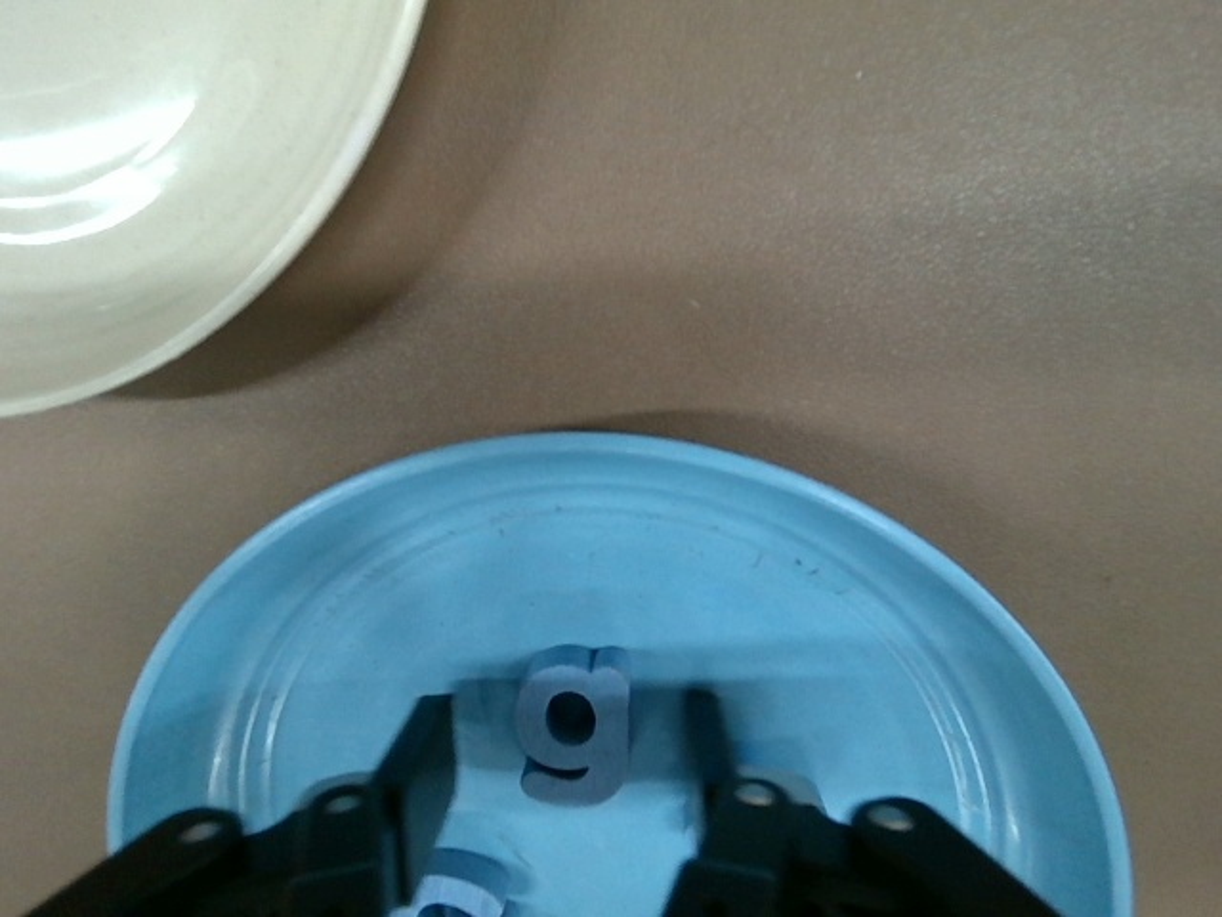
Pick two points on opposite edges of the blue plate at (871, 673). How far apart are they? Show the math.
Physical size: about 16.4 cm
Edges: (142, 675), (1056, 675)
Size in the image = 1056 - 142 = 914 px
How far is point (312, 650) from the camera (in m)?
0.155
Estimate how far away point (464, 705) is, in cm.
16.0
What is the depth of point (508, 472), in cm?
13.4
